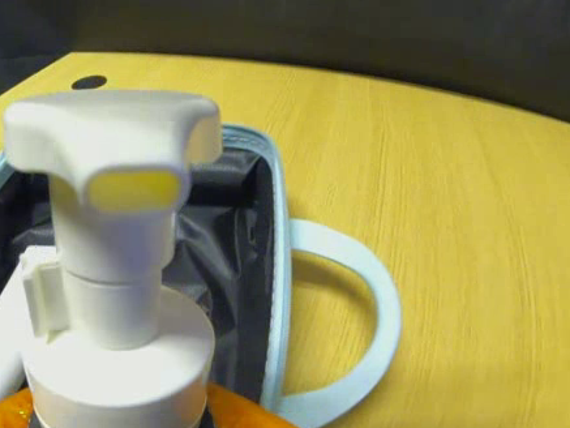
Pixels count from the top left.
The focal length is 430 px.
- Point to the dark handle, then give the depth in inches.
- I can't spot any dark handle.
- Point to the upright white pump bottle.
- [112, 338]
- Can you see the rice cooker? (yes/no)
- No
